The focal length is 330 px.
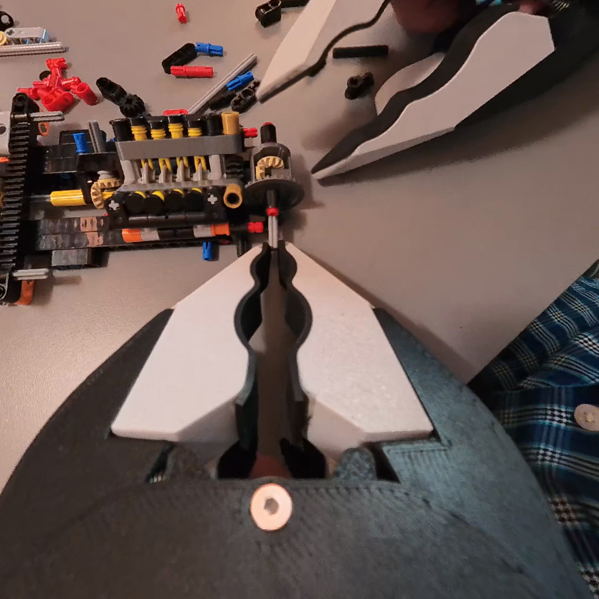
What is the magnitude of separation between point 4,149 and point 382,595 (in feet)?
0.687

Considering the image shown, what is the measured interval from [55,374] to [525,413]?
0.649ft

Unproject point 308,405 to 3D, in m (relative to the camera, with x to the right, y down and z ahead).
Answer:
(0.001, 0.022, 0.071)

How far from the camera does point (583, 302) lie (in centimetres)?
17.4

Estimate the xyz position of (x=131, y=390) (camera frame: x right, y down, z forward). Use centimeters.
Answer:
(-3.7, 2.0, 7.0)

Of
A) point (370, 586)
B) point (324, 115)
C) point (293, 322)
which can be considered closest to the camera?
point (370, 586)

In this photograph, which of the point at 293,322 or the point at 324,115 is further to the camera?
the point at 324,115

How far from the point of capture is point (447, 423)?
69 millimetres

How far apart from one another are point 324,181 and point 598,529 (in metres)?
0.175

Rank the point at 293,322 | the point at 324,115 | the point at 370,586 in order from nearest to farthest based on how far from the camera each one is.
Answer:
the point at 370,586 < the point at 293,322 < the point at 324,115

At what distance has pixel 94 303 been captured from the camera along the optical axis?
148 millimetres

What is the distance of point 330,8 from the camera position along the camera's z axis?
0.364 ft

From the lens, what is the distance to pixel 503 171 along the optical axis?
0.172 meters

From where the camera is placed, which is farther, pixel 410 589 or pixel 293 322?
pixel 293 322

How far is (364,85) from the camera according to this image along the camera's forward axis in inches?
6.93

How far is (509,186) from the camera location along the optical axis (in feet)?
0.560

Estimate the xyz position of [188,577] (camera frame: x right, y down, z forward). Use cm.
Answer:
(-1.5, 3.6, 4.4)

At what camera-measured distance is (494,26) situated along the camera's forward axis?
0.398 ft

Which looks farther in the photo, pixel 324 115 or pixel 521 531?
pixel 324 115

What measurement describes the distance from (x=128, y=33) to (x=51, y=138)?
0.274ft

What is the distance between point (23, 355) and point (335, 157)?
16.9cm

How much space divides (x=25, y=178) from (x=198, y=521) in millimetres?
174

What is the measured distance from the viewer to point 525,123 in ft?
0.588
